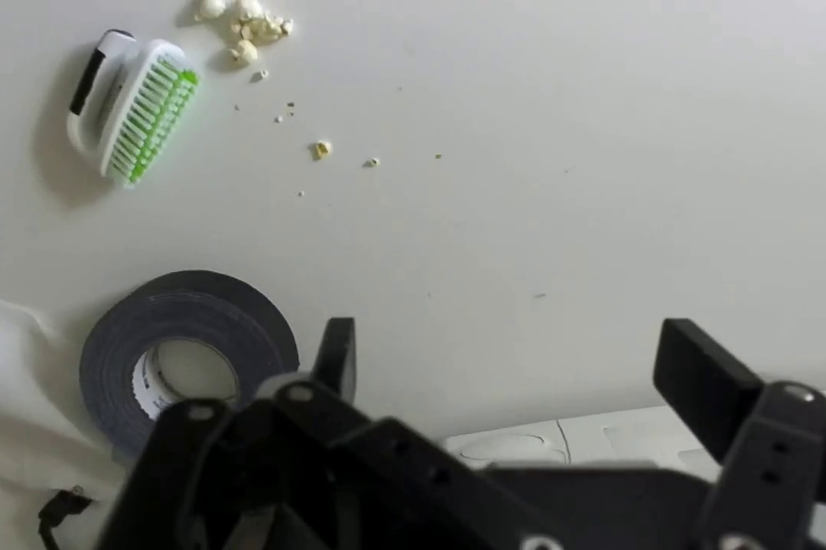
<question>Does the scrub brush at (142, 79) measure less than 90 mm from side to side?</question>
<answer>Yes</answer>
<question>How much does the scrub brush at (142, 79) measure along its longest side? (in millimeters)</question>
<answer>102</answer>
